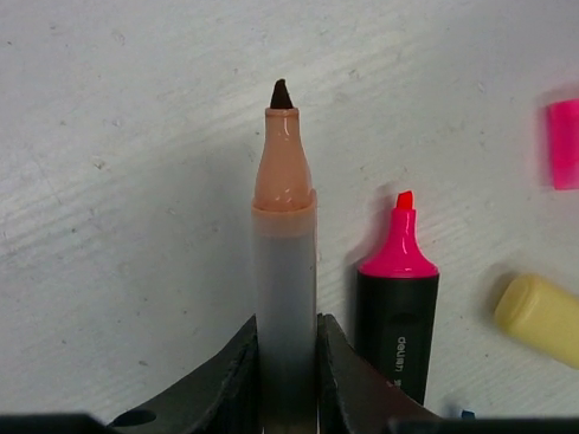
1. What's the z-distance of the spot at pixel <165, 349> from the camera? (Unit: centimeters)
15.0 cm
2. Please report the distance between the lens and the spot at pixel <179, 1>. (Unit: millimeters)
141 mm
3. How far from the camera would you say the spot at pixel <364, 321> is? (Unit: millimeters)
148 mm
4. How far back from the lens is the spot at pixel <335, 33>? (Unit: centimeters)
14.8 cm
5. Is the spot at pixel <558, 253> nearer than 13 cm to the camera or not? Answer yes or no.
No
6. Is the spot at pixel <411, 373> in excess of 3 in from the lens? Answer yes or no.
Yes
